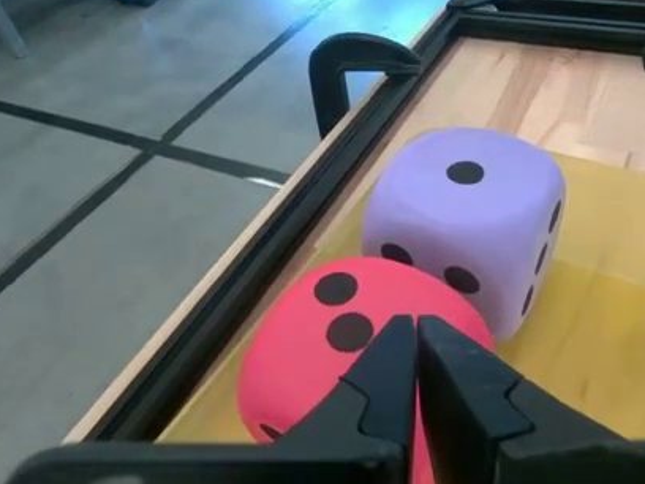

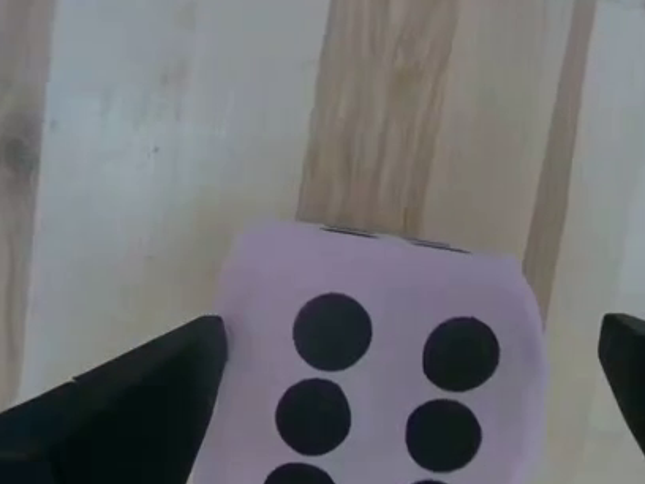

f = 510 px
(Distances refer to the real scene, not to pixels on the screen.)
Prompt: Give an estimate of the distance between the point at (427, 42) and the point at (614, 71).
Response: 7 centimeters

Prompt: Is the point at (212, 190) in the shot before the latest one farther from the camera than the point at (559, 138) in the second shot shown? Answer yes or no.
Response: yes

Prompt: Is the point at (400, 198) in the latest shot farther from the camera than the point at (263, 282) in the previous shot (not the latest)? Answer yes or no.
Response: no

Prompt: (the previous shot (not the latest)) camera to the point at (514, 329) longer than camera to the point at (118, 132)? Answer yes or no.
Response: no

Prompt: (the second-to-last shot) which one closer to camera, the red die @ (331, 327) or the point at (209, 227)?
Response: the red die @ (331, 327)

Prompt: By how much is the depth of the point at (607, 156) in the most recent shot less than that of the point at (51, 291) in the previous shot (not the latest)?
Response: 143 centimeters

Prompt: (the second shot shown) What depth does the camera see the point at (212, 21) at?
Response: 18 centimeters

